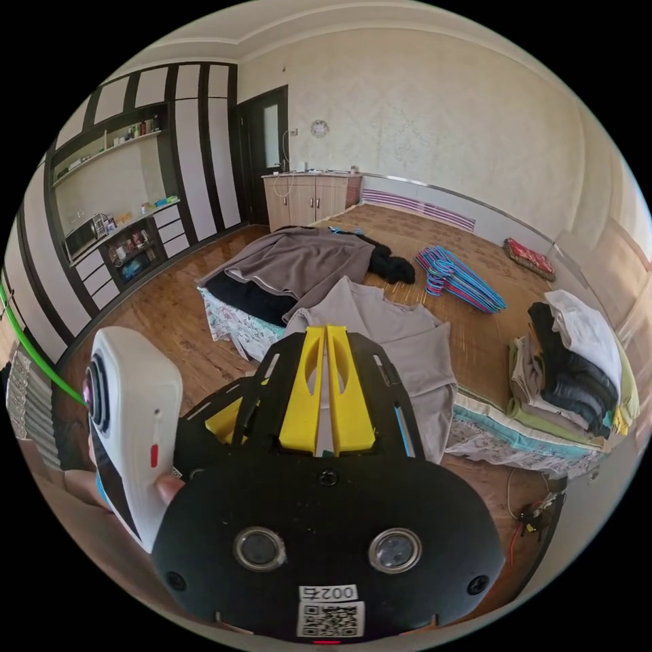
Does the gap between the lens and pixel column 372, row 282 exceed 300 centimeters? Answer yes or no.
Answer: no
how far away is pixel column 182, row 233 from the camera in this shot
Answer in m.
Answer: I'd estimate 3.557 meters.
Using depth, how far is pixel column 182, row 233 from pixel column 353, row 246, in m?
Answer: 4.708 meters or so.
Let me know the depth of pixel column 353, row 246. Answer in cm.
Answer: Close to 146.4 centimeters.
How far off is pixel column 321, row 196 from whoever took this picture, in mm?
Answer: It's 3066 millimeters away.
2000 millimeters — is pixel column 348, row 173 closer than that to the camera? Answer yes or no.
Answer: no
